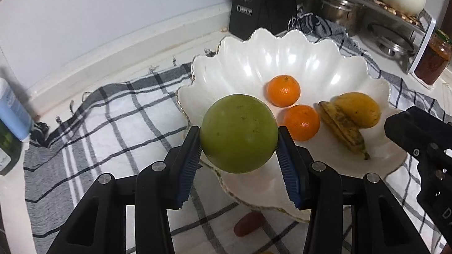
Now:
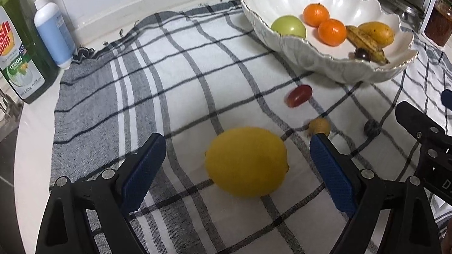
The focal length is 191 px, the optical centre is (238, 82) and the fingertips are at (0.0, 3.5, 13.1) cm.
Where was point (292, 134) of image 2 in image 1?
out of view
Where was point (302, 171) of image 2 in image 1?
out of view
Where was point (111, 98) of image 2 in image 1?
[68, 199]
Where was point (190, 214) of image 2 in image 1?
out of view
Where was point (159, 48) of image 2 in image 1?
[104, 140]
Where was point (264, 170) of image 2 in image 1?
out of view
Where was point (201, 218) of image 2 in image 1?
out of view
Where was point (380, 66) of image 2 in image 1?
[358, 164]
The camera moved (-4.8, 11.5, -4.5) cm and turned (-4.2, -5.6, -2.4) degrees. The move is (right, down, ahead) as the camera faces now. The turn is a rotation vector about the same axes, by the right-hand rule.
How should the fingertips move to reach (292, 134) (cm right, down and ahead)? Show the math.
In image 1: out of view, so can't triangulate
Depth by eye ≈ 17.0 cm
Right of the camera ≈ 5.1 cm
Down from the camera ≈ 4.9 cm
Offset = (right, down, depth) - fingertips = (5.1, 4.9, 17.0) - (0.0, 3.5, 13.1) = (5.1, 1.4, 3.9) cm
Between the fingers? no
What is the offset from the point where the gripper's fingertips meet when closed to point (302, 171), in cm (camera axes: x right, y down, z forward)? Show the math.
In image 1: out of view, so can't triangulate
Depth by eye ≈ 15.0 cm
Right of the camera ≈ 5.8 cm
Down from the camera ≈ 8.0 cm
Offset = (right, down, depth) - fingertips = (5.8, 8.0, 15.0) - (0.0, 3.5, 13.1) = (5.8, 4.5, 1.9) cm
Between the fingers? no
